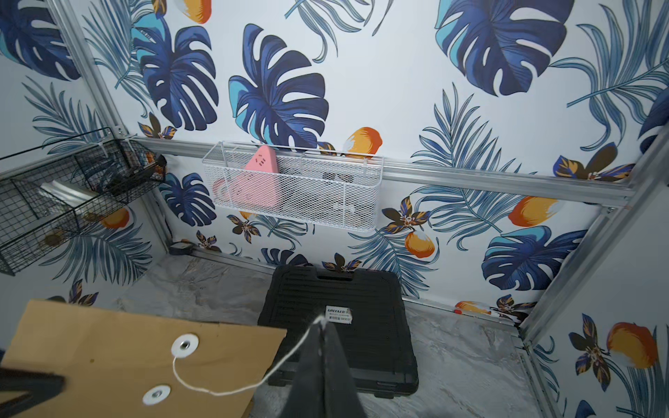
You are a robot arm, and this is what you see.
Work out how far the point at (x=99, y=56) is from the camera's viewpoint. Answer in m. approx. 0.594m
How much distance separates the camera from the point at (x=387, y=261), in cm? approx. 70.1cm
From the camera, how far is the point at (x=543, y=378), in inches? approx. 22.1in
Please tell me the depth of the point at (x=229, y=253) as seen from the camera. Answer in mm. approx. 890mm
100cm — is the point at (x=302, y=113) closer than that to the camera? yes
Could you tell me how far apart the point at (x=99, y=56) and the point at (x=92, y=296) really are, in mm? approx. 630mm
